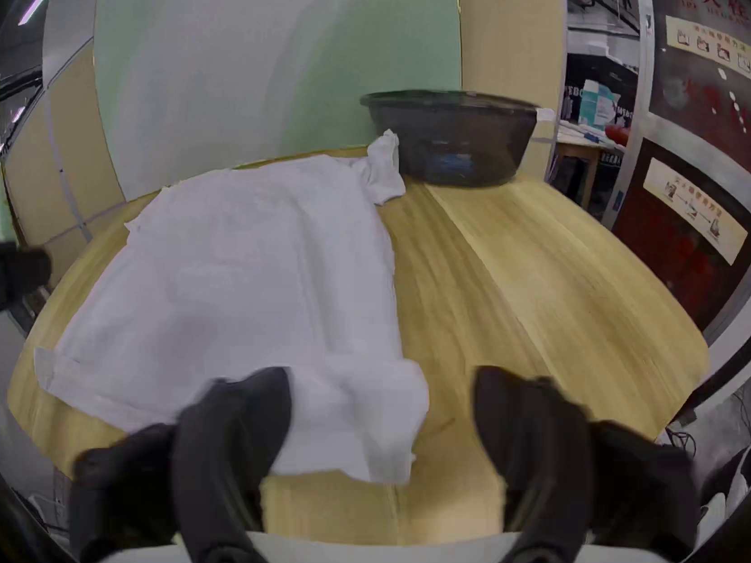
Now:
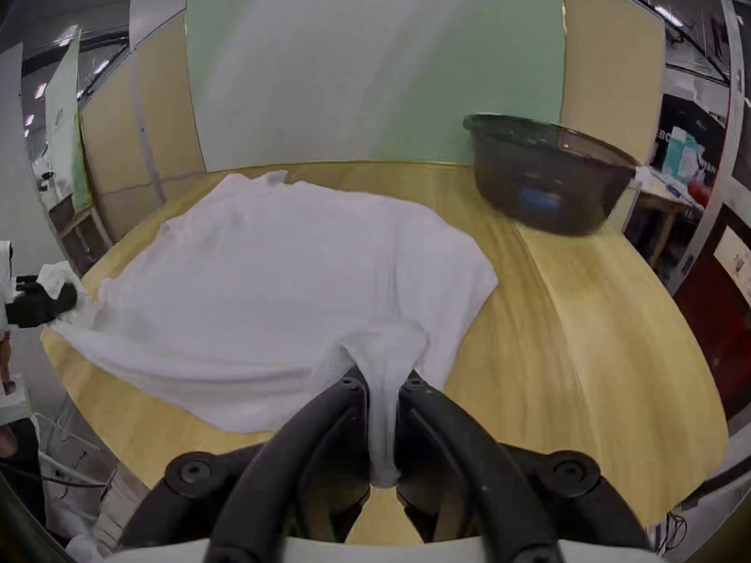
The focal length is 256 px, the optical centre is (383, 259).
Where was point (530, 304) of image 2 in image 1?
[450, 254]
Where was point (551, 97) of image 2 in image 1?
[450, 66]
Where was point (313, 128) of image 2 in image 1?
[221, 136]
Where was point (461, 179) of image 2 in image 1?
hidden
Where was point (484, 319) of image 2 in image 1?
[403, 276]
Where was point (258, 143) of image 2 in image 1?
[170, 161]
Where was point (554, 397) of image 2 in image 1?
[494, 336]
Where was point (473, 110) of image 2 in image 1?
[373, 90]
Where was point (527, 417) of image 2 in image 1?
[468, 361]
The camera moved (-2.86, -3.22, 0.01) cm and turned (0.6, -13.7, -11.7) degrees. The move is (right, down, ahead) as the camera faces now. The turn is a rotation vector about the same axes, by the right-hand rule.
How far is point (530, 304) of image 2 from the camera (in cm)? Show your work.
Same point in image 1: (450, 254)
Lens distortion: too large to triangulate
Estimated depth ≈ 26.0 cm
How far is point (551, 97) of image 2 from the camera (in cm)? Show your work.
Same point in image 1: (450, 66)
Lens distortion: too large to triangulate
Estimated depth ≈ 47.4 cm
